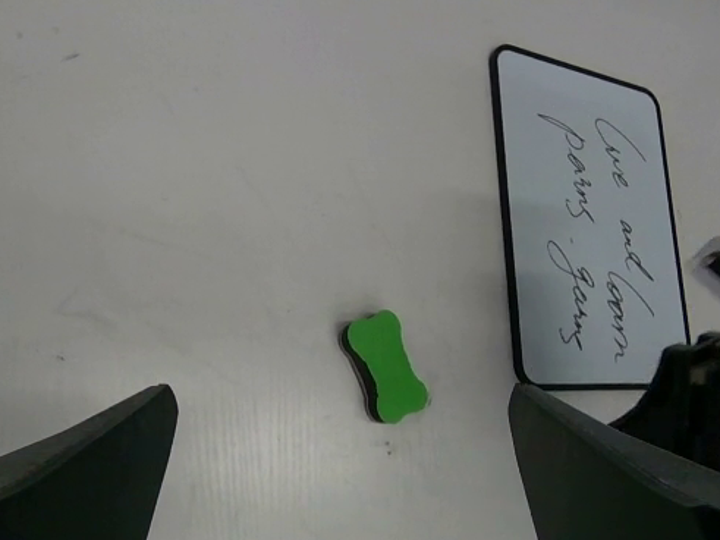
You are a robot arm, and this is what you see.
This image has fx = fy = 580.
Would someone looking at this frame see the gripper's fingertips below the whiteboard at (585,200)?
Yes
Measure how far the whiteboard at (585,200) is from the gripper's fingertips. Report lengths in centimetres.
Around 43.3 cm
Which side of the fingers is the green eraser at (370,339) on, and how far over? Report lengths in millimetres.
17 mm to the right
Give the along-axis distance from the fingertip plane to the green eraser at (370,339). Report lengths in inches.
Around 6.1 in
